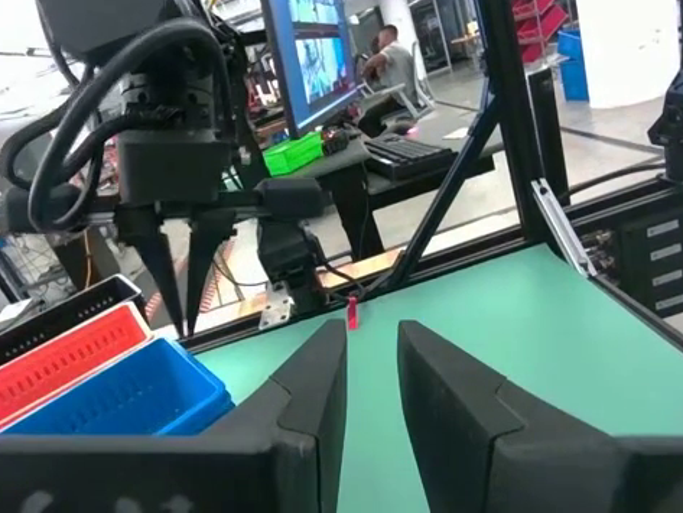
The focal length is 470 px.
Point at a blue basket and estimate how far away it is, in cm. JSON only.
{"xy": [572, 67], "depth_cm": 468.1}
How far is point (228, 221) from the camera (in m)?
0.301
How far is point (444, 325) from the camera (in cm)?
59.3
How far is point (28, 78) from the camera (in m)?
4.349
